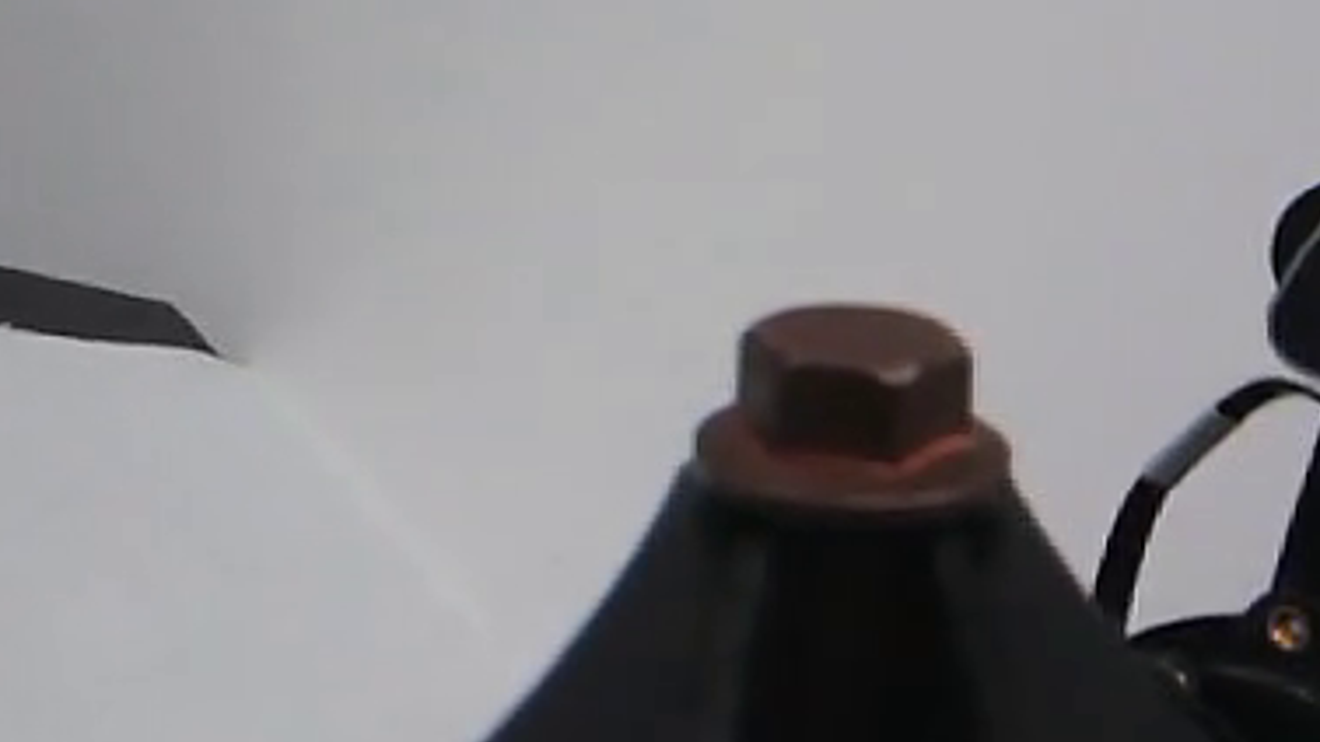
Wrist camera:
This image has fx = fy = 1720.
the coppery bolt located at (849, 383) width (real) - 0.015 meters
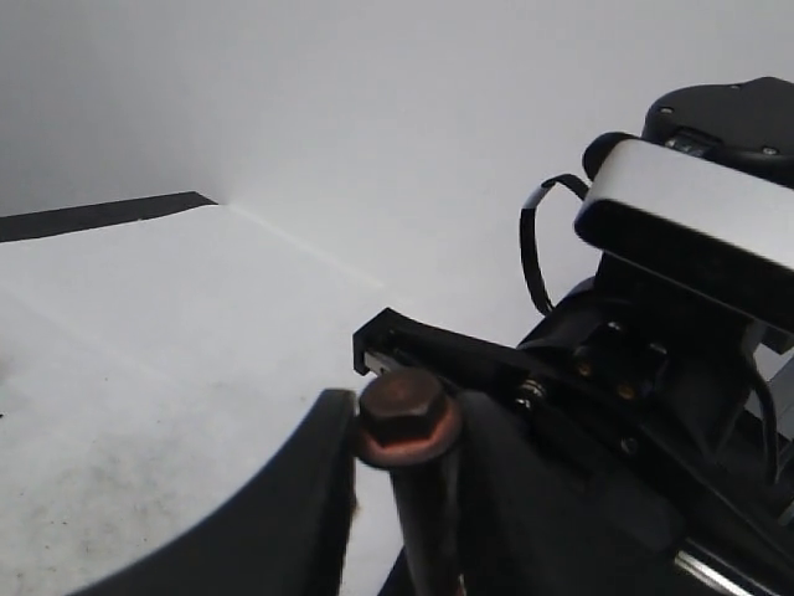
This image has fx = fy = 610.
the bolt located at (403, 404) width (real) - 0.014 meters
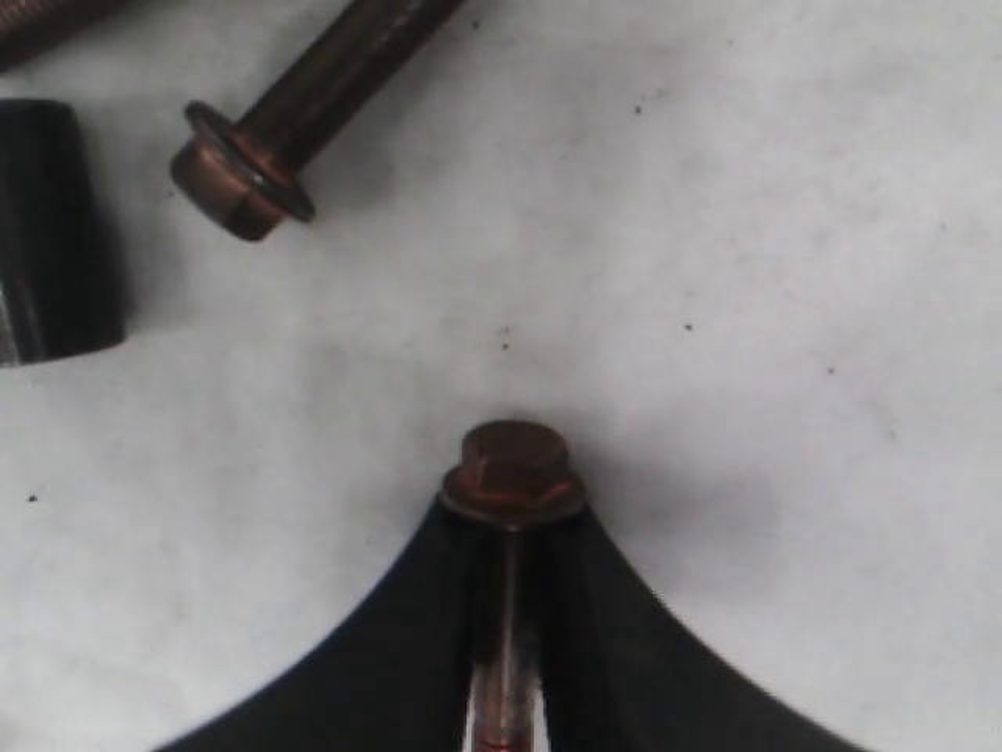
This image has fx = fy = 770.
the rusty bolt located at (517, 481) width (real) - 0.019 meters
